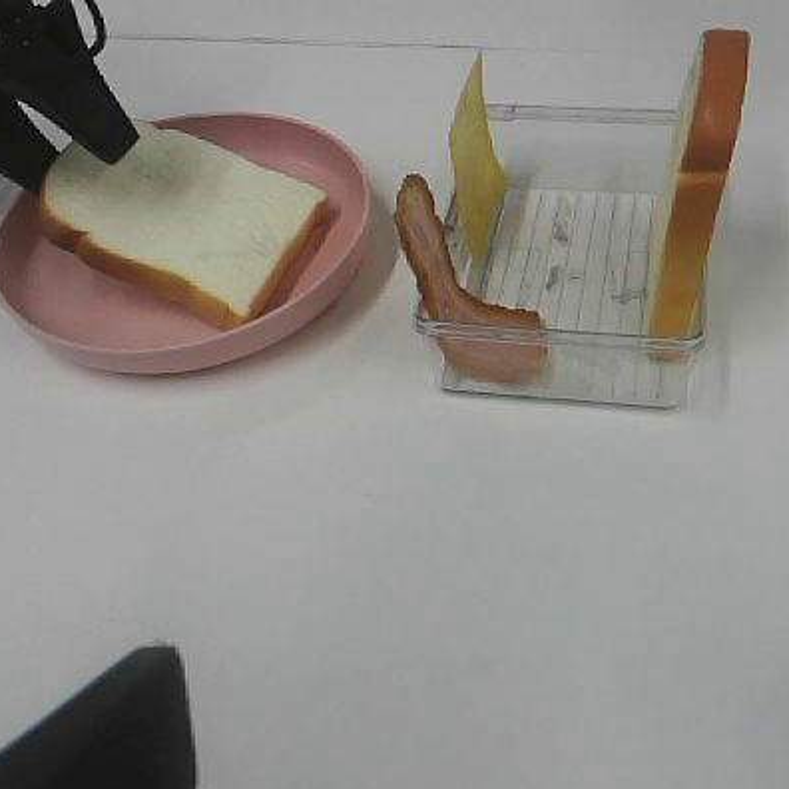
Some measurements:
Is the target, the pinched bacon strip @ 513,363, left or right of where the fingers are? right
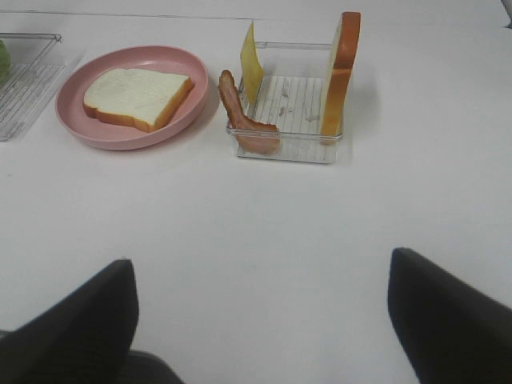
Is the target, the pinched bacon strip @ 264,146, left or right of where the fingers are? right
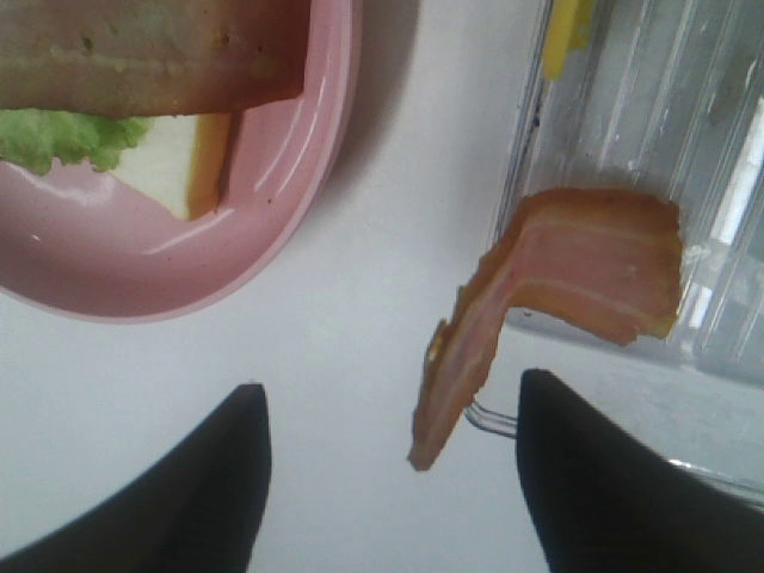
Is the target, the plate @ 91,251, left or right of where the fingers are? left
